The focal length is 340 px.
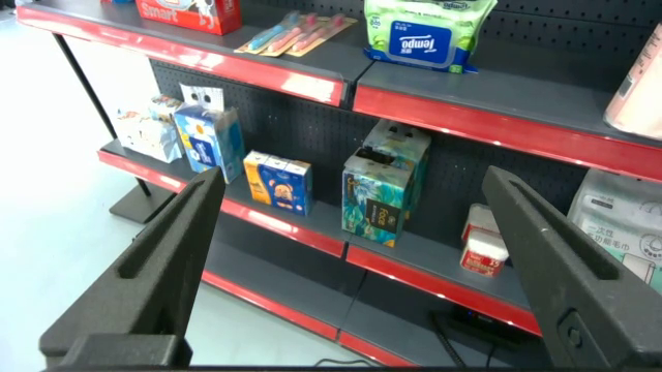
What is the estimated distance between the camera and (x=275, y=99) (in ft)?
3.107

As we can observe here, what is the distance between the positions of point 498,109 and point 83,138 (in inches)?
87.76

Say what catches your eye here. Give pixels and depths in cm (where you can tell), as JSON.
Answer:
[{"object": "blue box", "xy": [207, 140], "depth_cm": 84.5}, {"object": "red box", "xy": [186, 12]}, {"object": "toothbrush pack", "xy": [295, 33], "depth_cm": 63.7}, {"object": "dark green box", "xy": [383, 191], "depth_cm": 68.3}]

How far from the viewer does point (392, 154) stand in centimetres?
72.5

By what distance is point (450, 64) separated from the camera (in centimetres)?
54.0

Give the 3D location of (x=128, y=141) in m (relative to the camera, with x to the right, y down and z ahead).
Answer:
(-0.610, -0.155, 1.012)

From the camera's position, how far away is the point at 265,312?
46.28 inches

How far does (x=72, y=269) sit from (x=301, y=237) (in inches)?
42.61

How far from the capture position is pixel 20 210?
1.557m

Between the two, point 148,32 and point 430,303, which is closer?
point 148,32

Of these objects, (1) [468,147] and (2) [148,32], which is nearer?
(2) [148,32]

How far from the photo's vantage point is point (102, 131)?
1.972m

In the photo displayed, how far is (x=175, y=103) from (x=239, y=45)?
485mm

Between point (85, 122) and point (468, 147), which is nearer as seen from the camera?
point (468, 147)

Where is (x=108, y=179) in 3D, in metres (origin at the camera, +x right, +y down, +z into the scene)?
(-1.127, -0.067, 1.697)

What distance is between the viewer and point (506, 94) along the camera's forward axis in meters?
0.491

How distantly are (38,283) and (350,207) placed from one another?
1314mm

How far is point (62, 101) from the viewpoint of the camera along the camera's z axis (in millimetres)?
2197
